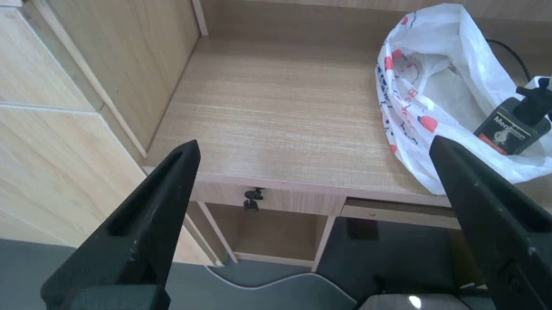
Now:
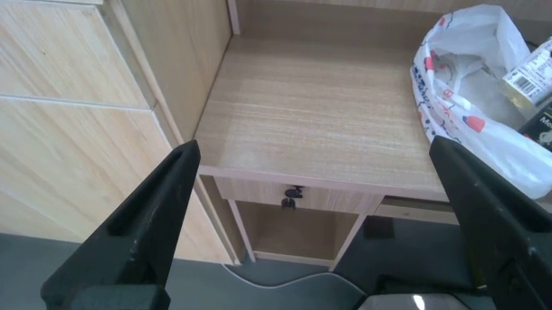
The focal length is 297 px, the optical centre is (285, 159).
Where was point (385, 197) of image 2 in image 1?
[347, 198]
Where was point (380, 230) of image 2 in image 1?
[365, 231]
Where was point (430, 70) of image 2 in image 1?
[389, 69]
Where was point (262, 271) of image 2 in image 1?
[245, 272]
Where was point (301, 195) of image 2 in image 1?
[262, 197]
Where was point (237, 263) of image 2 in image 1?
[219, 264]
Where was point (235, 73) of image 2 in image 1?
[200, 75]
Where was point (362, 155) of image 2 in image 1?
[321, 156]
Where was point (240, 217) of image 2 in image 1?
[213, 219]
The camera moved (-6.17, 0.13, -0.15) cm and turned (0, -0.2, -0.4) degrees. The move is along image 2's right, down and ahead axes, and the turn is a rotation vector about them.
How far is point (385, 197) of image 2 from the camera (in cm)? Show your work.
In image 1: (347, 198)
Lens distortion: small
With the camera's turn undone = (347, 198) rotated by (0, 0.2, 0.4) degrees = (348, 198)
Disparity in x = 348 - 385 = -37 px
Pixels from centre = 348 - 285 = 63 px
Depth = (focal length * move right - pixels from centre * move ahead) / disparity = (297 * (-6.17) - 63 * (-0.15)) / (-37) = (-1832.49 - (-9.45)) / (-37) = -1823.04 / (-37) = 49.3 cm
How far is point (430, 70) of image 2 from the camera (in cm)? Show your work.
In image 1: (389, 69)
Lens distortion: small
With the camera's turn undone = (389, 69) rotated by (0, 0.2, 0.4) degrees = (391, 70)
Disparity in x = 391 - 430 = -39 px
Pixels from centre = 391 - 285 = 106 px
Depth = (focal length * move right - pixels from centre * move ahead) / disparity = (297 * (-6.17) - 106 * (-0.15)) / (-39) = (-1832.49 - (-15.9)) / (-39) = -1816.59 / (-39) = 46.6 cm
